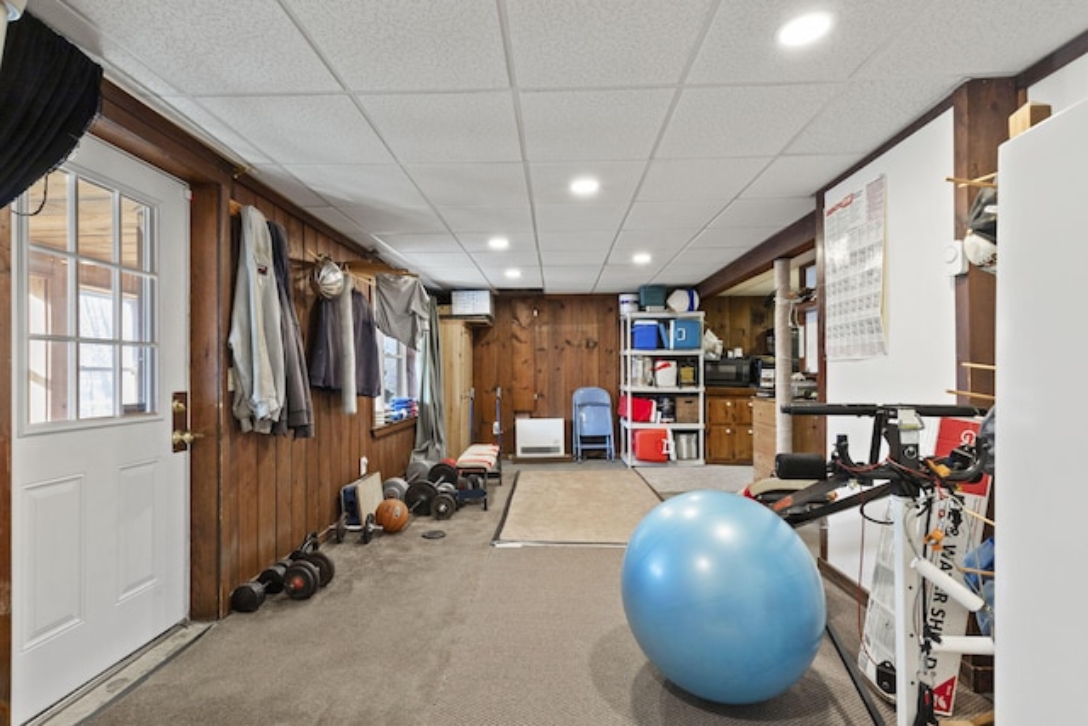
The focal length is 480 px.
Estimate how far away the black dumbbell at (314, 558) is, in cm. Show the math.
Edge pixels: (300, 545), (334, 577)
True span ≈ 26.9 cm
Span in pixels = √((334 - 300)² + (577 - 545)²) = 47 px
Depth = focal length × true span / span in pixels = 480 × 26.9 / 47 = 274.7 cm
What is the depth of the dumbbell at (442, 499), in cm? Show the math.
Edge pixels: (443, 482), (443, 520)
True span ≈ 31.3 cm
Span in pixels = 520 - 482 = 38 px
Depth = focal length × true span / span in pixels = 480 × 31.3 / 38 = 395.4 cm
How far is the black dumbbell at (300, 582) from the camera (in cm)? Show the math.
Edge pixels: (302, 560), (302, 600)
True span ≈ 21.4 cm
Span in pixels = 600 - 560 = 40 px
Depth = focal length × true span / span in pixels = 480 × 21.4 / 40 = 256.8 cm
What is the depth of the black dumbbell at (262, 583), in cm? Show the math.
Edge pixels: (229, 603), (288, 565)
True span ≈ 35.5 cm
Span in pixels = √((288 - 229)² + (603 - 565)²) = 70 px
Depth = focal length × true span / span in pixels = 480 × 35.5 / 70 = 243.4 cm
